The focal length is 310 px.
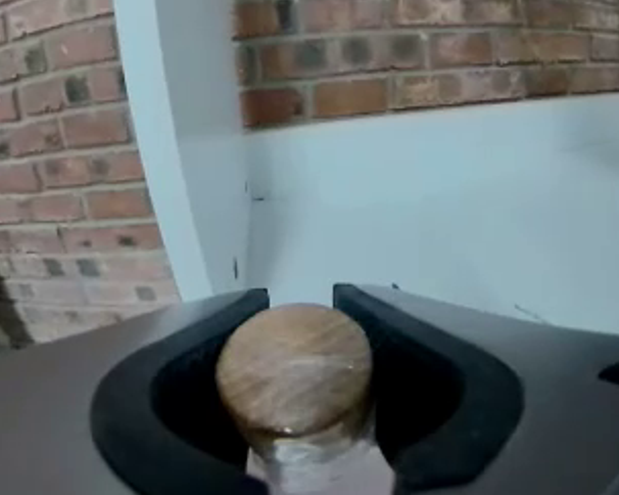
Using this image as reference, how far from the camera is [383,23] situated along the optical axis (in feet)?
1.083

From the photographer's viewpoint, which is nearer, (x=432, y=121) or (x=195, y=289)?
(x=195, y=289)

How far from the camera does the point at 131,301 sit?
53.2 cm

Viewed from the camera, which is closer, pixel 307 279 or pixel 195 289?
pixel 195 289

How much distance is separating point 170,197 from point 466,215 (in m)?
0.290

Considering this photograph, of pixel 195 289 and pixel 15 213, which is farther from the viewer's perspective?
pixel 15 213

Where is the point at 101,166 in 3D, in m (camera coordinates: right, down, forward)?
(-0.306, -0.100, 0.387)

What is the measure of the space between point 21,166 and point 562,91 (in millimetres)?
935

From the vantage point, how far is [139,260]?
19.07 inches

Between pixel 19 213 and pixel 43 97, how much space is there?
221 millimetres

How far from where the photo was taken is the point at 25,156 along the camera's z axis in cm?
36.2

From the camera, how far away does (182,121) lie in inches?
4.32

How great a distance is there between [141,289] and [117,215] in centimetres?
14.7

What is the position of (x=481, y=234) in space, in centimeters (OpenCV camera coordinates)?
(15.8, -0.5, 27.4)

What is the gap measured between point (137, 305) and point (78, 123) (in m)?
0.335

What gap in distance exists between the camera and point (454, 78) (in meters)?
0.385

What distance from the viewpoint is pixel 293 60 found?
0.344 meters

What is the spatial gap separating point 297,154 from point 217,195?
191 mm

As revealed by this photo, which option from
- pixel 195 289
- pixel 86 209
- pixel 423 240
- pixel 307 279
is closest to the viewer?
pixel 195 289

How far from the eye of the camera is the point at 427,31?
1.122 feet

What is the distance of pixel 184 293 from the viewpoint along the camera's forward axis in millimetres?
139

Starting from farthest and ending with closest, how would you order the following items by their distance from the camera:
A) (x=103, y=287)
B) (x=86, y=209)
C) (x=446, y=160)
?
(x=103, y=287)
(x=86, y=209)
(x=446, y=160)

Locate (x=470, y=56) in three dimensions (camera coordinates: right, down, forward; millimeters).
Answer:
(248, -265, 368)
